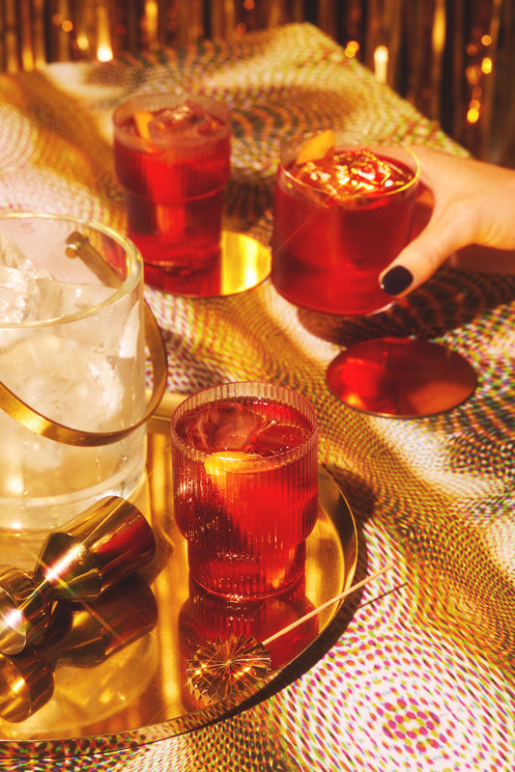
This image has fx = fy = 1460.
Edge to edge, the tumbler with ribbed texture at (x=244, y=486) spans 77 mm.
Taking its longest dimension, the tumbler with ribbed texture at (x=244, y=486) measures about 115 mm.
